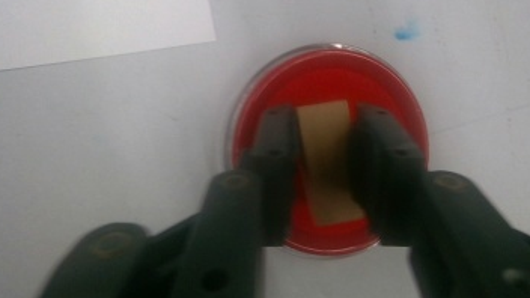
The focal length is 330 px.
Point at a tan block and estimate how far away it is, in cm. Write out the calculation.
Location: (325, 163)
Edge pixels: (320, 104), (336, 223)
Size in the image = √((336 - 320)² + (223 - 104)²) = 120 px
Physical size ≈ 3.5 cm
Distance from the camera = focal length × physical size / size in the image = 330 × 3.5 / 120 = 9.6 cm
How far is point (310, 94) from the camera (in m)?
0.12
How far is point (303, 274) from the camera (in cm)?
13.2
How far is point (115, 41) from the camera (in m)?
0.12
